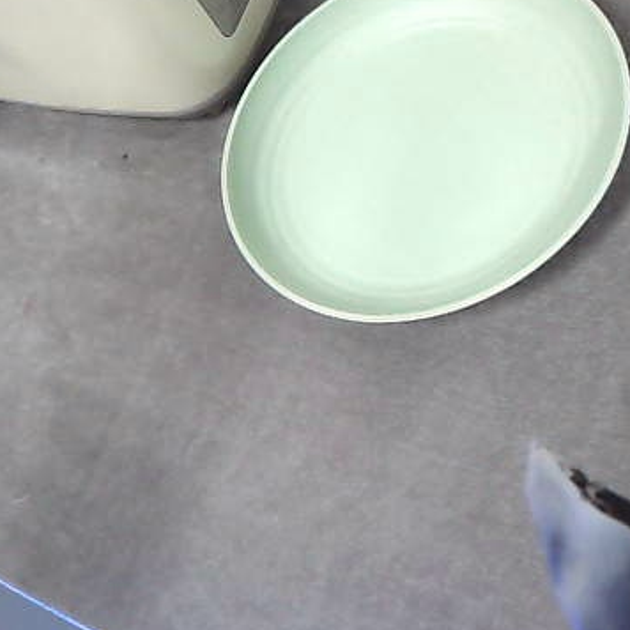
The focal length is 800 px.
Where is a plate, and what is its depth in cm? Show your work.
Location: (429, 137)
Edges: (253, 268), (598, 9)
Size in pixels = sqrt((598 - 253)^2 + (268 - 9)^2) = 431 px
Actual size ≈ 19.8 cm
Distance = focal length * actual size / size in pixels = 800 * 19.8 / 431 = 36.8 cm
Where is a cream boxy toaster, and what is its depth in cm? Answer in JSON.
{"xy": [91, 7], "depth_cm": 38.1}
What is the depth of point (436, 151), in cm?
38.3
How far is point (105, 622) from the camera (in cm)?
39.3
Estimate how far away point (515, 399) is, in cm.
34.5
